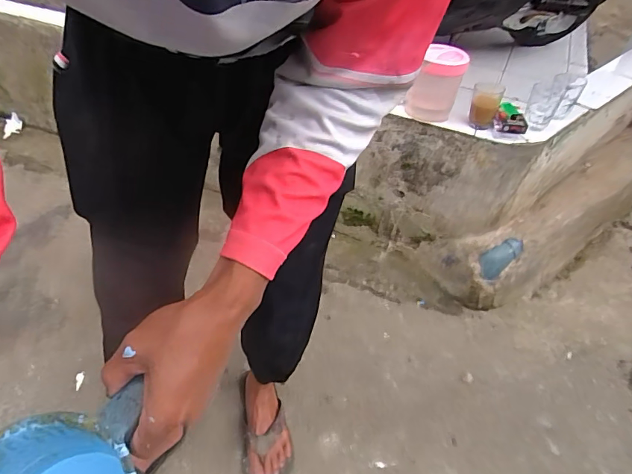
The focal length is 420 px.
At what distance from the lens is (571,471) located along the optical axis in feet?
3.197

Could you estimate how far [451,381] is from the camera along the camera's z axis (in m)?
1.072

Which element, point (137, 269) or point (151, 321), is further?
point (137, 269)

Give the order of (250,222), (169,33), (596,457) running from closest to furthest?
1. (169,33)
2. (250,222)
3. (596,457)

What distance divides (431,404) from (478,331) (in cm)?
30.1

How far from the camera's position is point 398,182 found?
3.912ft

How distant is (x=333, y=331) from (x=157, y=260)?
69.7 cm

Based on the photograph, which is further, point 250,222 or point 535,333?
point 535,333

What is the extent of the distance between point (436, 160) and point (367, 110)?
787 mm

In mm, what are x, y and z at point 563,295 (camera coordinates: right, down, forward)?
(770, 183, 1307)

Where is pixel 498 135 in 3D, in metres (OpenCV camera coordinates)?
(0.429, -0.238, 0.988)

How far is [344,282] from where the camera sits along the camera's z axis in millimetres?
1299

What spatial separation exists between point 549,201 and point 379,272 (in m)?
0.557

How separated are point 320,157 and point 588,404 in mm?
1125

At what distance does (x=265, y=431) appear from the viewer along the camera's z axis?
91.8 centimetres

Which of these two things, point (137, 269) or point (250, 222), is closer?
point (250, 222)

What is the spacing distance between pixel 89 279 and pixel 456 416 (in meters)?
0.996

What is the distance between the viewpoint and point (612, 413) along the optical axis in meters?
1.076

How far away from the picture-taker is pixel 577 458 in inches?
39.14

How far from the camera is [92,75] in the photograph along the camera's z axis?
1.562 feet

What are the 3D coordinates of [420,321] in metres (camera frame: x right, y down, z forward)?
(0.305, 0.246, 1.226)

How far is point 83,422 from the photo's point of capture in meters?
0.313

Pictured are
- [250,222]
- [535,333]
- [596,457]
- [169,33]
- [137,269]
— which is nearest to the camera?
[169,33]
